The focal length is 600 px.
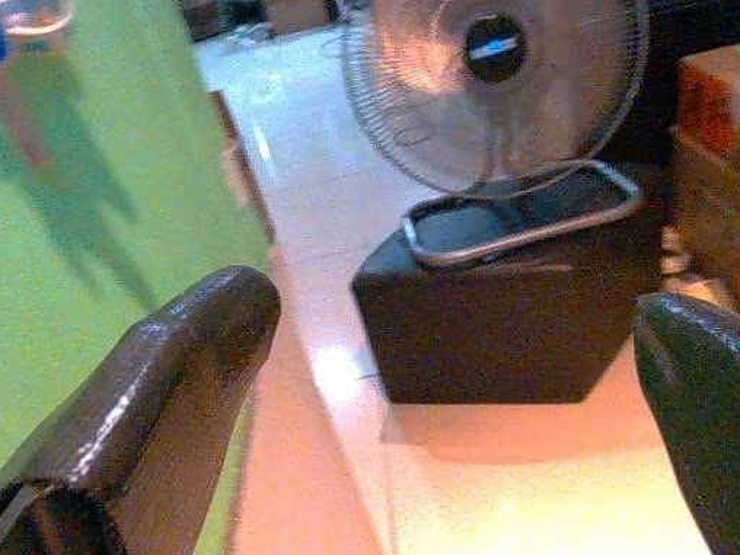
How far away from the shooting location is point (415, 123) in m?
0.903

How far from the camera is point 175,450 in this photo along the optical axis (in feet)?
0.241

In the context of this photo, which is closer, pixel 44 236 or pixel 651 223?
pixel 44 236

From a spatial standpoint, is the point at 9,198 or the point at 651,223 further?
the point at 651,223

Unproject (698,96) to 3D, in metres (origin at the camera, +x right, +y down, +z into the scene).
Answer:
(0.598, -0.327, 1.025)

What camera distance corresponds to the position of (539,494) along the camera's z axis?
91.9 centimetres

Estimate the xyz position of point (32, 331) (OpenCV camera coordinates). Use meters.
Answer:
(-0.117, 0.019, 0.211)

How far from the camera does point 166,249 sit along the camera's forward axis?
1.044 feet

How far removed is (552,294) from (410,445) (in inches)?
14.59

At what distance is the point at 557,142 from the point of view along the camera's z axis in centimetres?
92.1

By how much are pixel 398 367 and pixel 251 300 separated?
39.30 inches

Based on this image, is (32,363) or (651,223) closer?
(32,363)

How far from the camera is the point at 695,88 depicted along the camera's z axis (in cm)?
102.5

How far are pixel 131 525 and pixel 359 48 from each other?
871 millimetres

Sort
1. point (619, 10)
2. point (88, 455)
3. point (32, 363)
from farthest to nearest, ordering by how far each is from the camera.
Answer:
point (619, 10) → point (32, 363) → point (88, 455)

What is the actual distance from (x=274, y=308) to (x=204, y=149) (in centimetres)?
32.9

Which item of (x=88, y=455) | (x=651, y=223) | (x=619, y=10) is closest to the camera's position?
(x=88, y=455)

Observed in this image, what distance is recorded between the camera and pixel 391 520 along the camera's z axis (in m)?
0.950

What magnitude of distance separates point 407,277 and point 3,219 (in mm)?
772

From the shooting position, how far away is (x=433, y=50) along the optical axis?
84.4cm

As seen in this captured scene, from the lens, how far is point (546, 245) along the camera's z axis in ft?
3.041

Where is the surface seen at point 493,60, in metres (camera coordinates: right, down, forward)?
(0.179, -0.313, 0.832)

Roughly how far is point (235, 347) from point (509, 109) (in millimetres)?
897
